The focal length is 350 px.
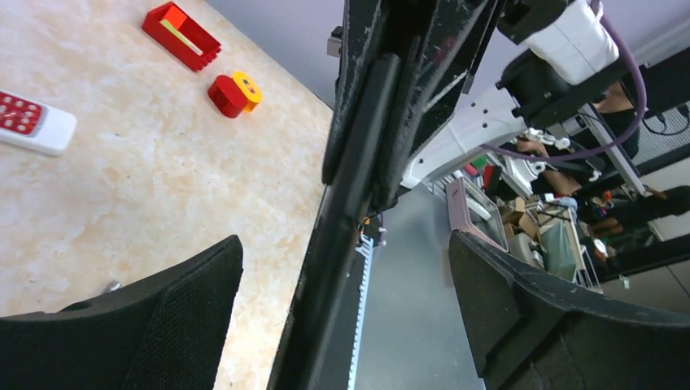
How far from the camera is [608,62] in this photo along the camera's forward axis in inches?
15.24

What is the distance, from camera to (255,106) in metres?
0.631

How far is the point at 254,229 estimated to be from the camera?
0.510 meters

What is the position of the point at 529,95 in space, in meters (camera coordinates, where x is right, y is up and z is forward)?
(0.231, 0.129, 0.451)

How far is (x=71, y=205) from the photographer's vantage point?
0.367 m

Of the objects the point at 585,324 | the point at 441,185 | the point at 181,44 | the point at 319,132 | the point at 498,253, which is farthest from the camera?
the point at 441,185

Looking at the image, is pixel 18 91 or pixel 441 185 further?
pixel 441 185

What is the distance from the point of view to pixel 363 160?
124 mm

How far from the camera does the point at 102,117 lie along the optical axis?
432 mm

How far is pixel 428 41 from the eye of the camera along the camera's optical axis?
12.5cm

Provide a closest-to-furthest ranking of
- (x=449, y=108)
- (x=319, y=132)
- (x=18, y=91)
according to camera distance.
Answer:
(x=449, y=108)
(x=18, y=91)
(x=319, y=132)

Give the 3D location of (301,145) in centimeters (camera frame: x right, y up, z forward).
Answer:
(-9.4, 9.5, 67.2)

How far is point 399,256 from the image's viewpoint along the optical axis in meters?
0.717

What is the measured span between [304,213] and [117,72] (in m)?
0.334

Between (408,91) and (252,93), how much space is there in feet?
1.705

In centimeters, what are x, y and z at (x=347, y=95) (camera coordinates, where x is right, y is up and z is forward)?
(-0.1, 3.7, 13.0)

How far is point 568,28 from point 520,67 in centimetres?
14.1

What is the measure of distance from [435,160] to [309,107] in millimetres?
341

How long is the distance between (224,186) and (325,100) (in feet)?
1.359

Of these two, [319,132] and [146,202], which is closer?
[146,202]

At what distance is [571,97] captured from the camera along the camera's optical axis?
1.391 feet

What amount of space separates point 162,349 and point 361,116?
9.3cm

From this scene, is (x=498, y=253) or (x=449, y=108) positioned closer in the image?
(x=498, y=253)
